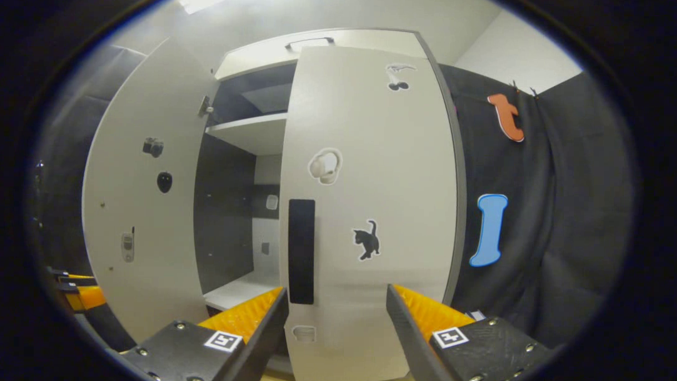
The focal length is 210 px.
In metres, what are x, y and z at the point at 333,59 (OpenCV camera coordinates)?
(-0.007, -0.258, 0.276)

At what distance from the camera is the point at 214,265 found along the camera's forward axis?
0.402m

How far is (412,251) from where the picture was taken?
229mm

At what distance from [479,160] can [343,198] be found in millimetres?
653

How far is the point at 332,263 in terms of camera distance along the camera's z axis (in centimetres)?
23.1

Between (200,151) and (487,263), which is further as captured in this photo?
(487,263)

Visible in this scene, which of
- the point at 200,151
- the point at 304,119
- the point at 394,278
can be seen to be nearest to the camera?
the point at 394,278

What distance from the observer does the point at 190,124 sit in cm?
31.9

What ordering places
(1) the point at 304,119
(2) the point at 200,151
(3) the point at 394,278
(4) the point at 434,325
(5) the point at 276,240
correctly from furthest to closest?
(5) the point at 276,240
(2) the point at 200,151
(1) the point at 304,119
(3) the point at 394,278
(4) the point at 434,325

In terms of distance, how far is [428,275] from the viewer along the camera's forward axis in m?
0.223

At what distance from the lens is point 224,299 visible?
0.354 metres

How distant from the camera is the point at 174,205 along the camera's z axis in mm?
292

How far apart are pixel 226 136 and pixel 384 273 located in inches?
18.73

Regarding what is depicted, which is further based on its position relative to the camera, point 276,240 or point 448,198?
point 276,240

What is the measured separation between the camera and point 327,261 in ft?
0.761

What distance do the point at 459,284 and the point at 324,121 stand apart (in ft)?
2.640

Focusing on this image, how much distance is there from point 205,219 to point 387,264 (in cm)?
40.9

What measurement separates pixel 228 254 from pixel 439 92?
0.634 meters

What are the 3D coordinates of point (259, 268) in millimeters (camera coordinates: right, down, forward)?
(-262, 288, 580)

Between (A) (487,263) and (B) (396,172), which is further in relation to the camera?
(A) (487,263)

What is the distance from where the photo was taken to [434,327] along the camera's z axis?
0.074 meters

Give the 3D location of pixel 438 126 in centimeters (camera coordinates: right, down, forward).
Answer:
(14.3, -10.7, 25.0)

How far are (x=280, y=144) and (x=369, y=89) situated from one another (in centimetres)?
32.0
